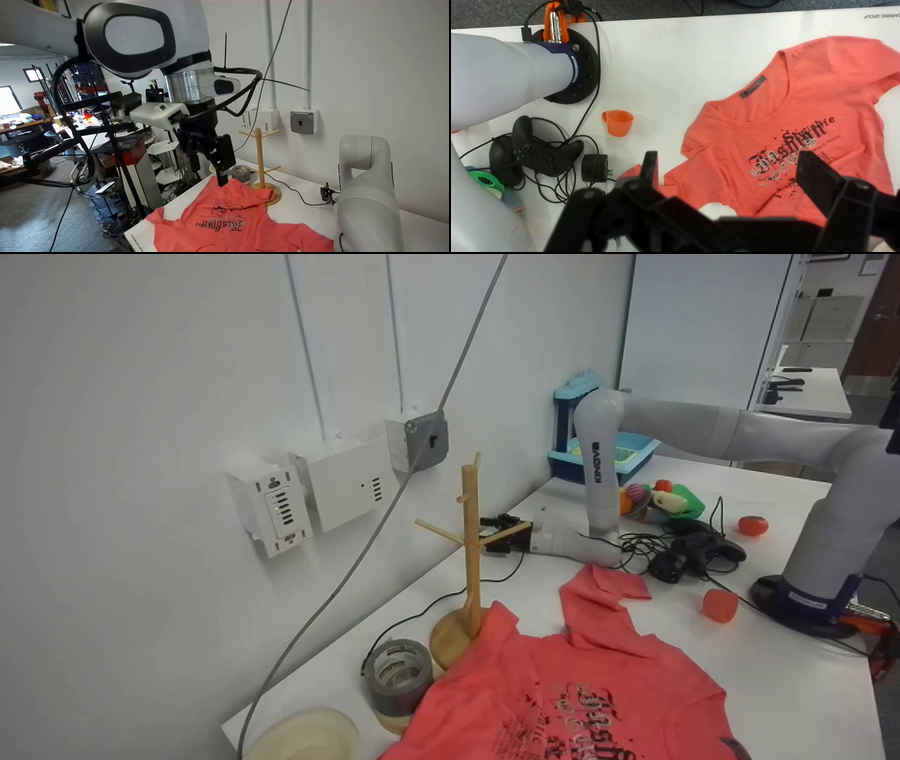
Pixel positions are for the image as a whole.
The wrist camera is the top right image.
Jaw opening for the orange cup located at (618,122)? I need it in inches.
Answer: 2.1 inches
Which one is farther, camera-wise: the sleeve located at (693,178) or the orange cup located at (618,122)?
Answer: The sleeve
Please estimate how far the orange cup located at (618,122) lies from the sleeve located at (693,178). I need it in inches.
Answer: 8.9 inches
